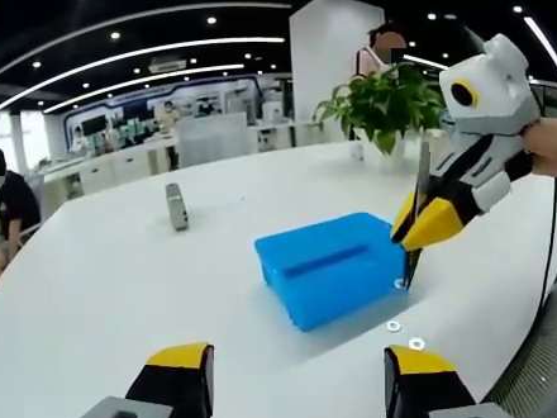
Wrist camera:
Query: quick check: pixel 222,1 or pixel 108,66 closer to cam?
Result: pixel 222,1
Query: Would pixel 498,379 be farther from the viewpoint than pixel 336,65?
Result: No
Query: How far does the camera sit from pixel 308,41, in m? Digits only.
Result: 3.11
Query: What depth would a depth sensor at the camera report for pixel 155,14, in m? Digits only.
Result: 2.64
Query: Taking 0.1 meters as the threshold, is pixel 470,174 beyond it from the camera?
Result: Yes
